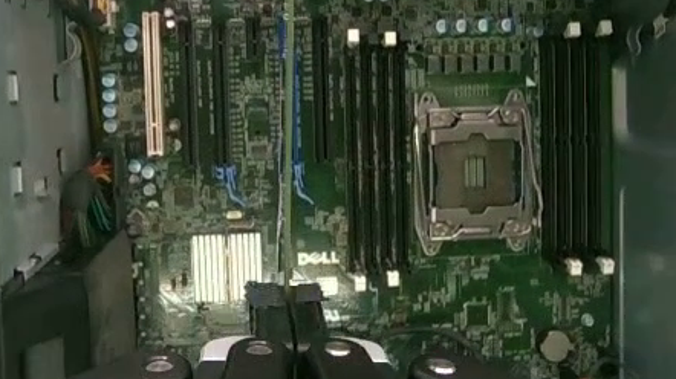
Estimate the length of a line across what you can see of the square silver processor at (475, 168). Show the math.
Physical span ≈ 8.3 cm
Endpoints: (474, 107), (478, 238)
Span in the image = sqrt((478 - 474)^2 + (238 - 107)^2) = 131 px
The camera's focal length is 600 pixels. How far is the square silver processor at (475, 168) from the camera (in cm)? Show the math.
Depth = focal length * physical span / span in the image = 600 * 8.3 / 131 = 38.0 cm
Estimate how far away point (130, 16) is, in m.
0.368
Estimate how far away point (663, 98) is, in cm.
33.9
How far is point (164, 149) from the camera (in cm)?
36.9
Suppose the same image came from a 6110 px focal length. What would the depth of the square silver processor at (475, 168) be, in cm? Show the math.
Depth = focal length * physical span / span in the image = 6110 * 8.3 / 131 = 387.1 cm
